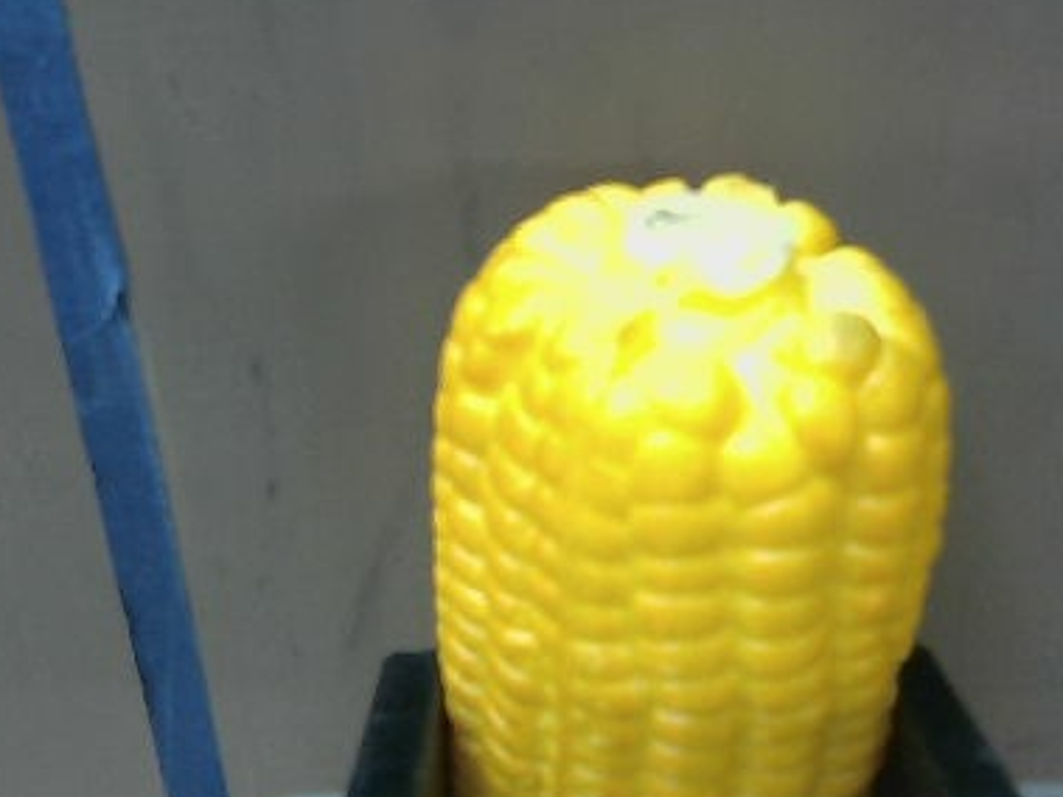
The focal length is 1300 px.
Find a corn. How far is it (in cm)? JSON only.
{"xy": [691, 450], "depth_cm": 10.7}
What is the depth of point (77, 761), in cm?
19.7
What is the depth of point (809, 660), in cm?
11.5
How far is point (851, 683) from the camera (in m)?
0.120
